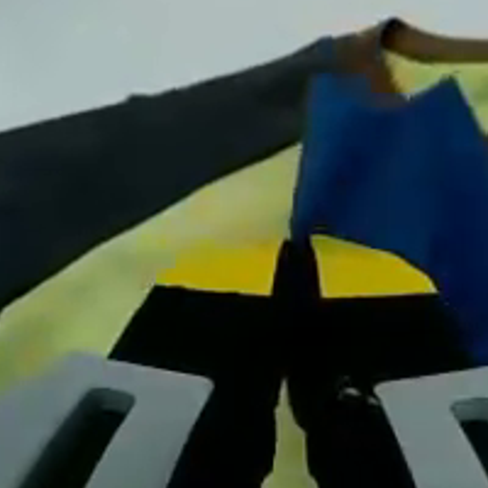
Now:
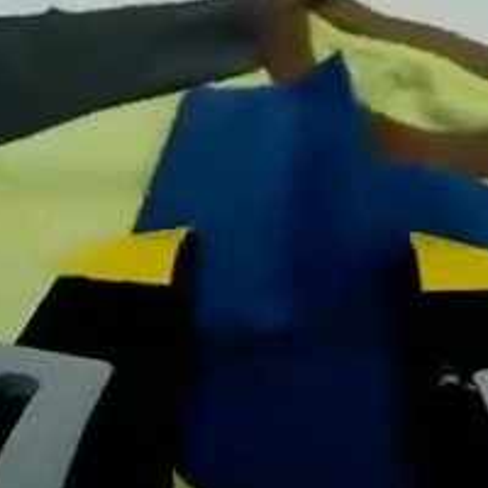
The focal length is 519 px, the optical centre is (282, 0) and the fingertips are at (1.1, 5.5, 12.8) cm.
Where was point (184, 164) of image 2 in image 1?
[315, 213]
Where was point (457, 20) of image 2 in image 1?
out of view
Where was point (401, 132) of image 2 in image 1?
out of view
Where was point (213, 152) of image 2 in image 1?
[345, 195]
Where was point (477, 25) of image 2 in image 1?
out of view
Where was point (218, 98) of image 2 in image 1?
[335, 145]
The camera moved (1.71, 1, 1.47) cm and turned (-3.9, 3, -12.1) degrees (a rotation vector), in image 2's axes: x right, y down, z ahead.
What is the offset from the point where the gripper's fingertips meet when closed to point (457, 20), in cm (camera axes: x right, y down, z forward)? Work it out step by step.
In image 1: out of view, so can't triangulate
Estimated depth ≈ 19.7 cm
Right of the camera ≈ 6.9 cm
Down from the camera ≈ 0.8 cm
Offset = (right, down, depth) - fingertips = (6.9, 0.8, 19.7) - (1.1, 5.5, 12.8) = (5.8, -4.7, 6.9) cm
Would closing now pinch that exact spot? no
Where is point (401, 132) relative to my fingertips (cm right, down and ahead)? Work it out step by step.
In image 1: out of view, so can't triangulate
Estimated depth ≈ 15.6 cm
Right of the camera ≈ 3.7 cm
Down from the camera ≈ 4.2 cm
Offset = (right, down, depth) - fingertips = (3.7, 4.2, 15.6) - (1.1, 5.5, 12.8) = (2.6, -1.3, 2.8) cm
Would closing now pinch that exact spot? no
